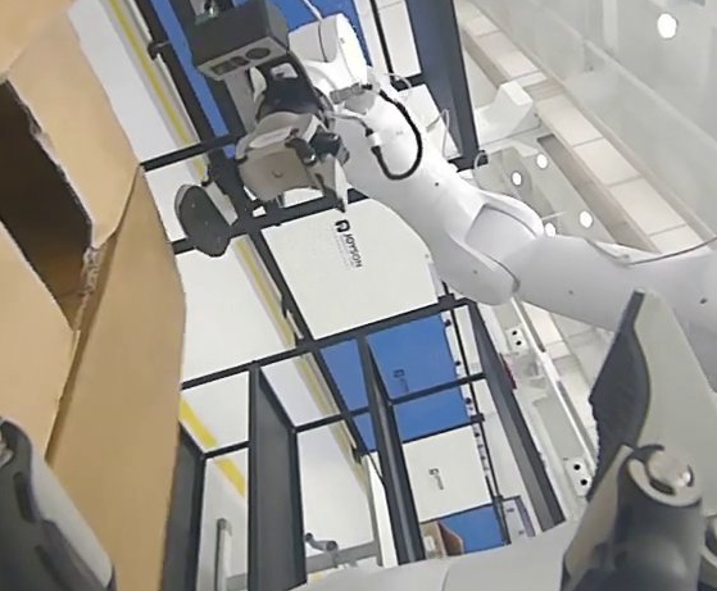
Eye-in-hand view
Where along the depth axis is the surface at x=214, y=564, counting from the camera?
196 centimetres
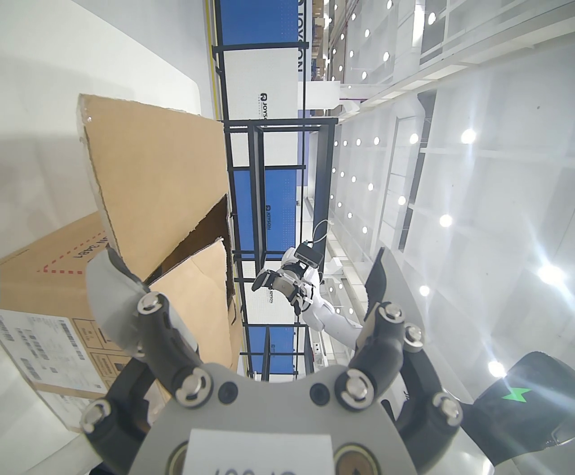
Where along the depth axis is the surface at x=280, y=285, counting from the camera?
55 centimetres
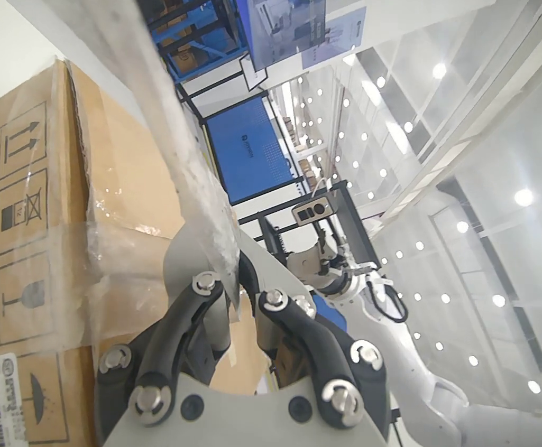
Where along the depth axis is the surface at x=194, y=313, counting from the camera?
8 centimetres
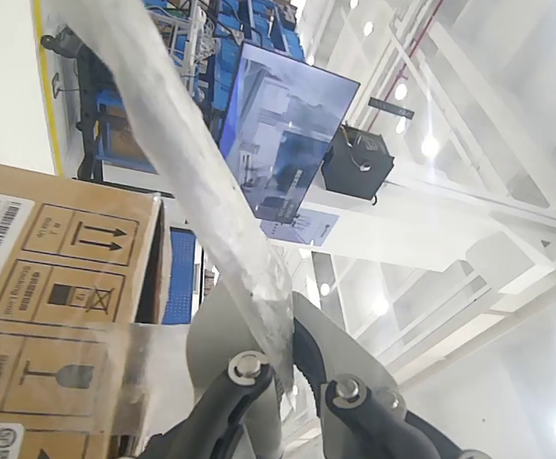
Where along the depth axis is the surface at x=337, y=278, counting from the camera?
606 centimetres
